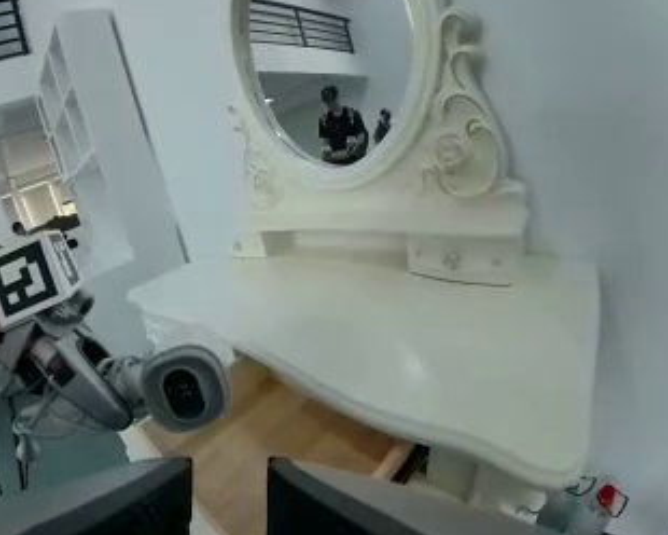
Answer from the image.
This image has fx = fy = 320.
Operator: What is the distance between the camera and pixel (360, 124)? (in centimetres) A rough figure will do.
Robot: around 71 centimetres
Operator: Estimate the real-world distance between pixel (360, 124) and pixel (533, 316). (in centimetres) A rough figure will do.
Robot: around 51 centimetres
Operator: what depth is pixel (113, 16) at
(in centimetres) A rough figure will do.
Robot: around 109 centimetres
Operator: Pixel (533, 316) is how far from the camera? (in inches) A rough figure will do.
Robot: around 17 inches
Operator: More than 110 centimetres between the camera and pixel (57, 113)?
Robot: yes
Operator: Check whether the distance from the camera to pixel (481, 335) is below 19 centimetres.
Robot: no
